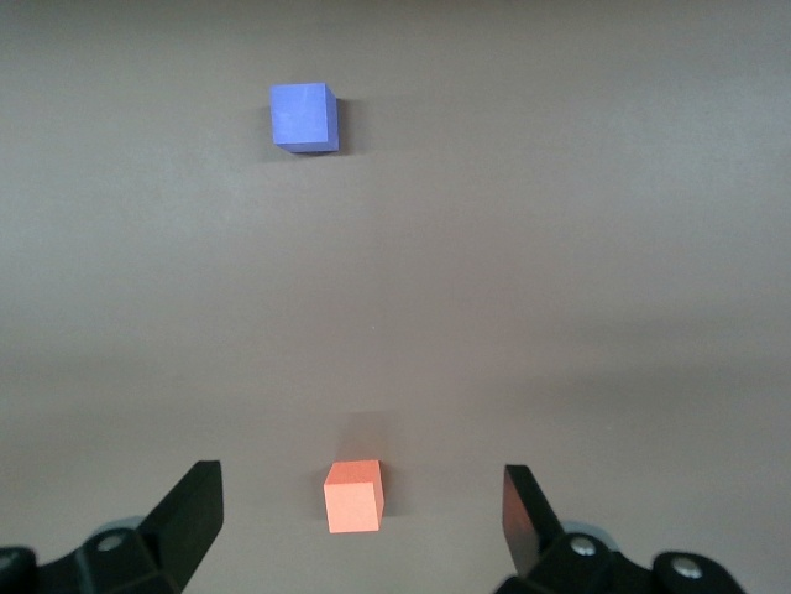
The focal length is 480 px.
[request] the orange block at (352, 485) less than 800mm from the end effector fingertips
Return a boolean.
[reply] True
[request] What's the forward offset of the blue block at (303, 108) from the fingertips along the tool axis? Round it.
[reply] 37cm
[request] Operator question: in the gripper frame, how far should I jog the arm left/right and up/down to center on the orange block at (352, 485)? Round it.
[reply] 4cm left, 21cm down
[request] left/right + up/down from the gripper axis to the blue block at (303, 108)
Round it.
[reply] 9cm left, 22cm up
